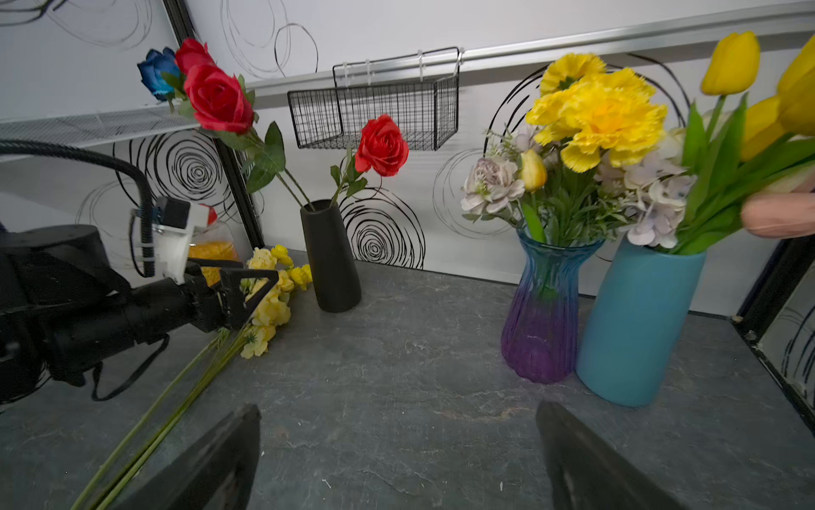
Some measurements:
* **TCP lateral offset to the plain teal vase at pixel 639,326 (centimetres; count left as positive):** -28
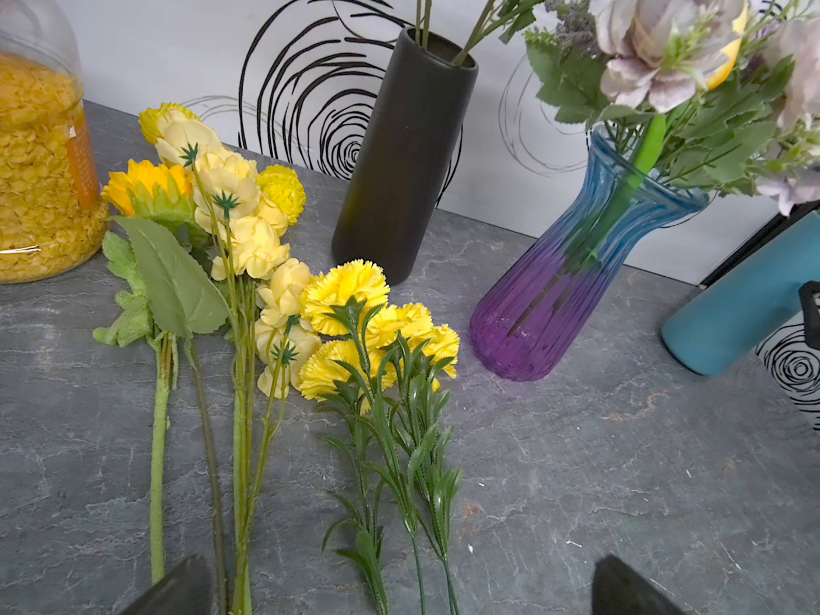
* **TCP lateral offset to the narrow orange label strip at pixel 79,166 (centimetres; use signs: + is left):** +24
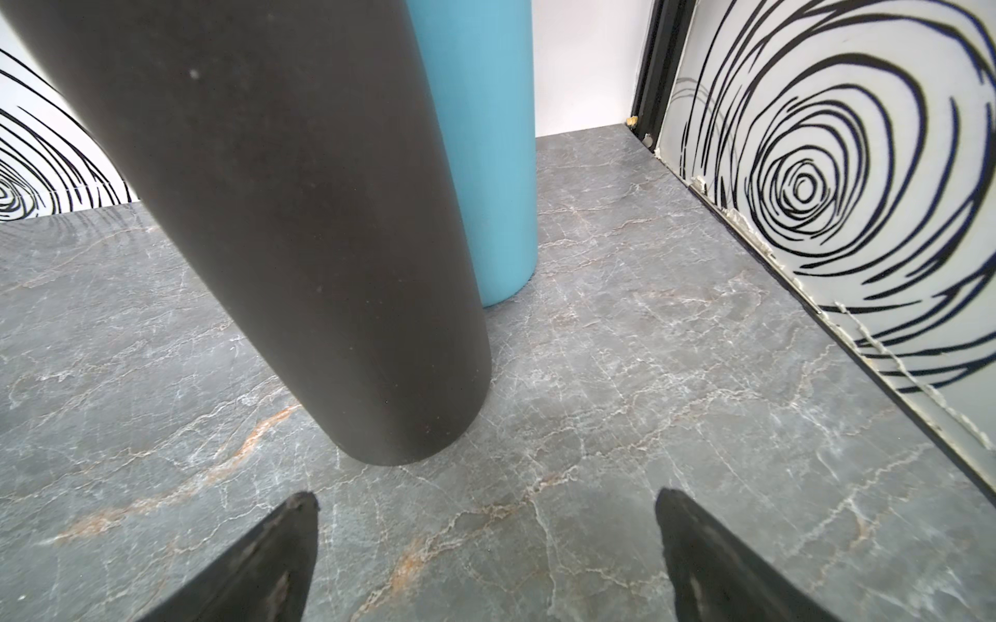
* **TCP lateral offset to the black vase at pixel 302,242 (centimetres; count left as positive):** +5
